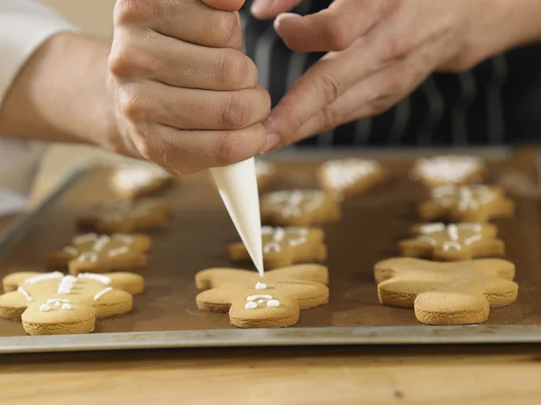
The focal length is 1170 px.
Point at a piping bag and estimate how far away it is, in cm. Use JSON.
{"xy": [242, 205], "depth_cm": 65.5}
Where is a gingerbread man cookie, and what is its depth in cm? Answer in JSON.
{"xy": [446, 288], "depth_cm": 63.5}
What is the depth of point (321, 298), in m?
0.64
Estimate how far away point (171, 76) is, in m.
0.62
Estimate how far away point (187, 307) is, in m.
0.65
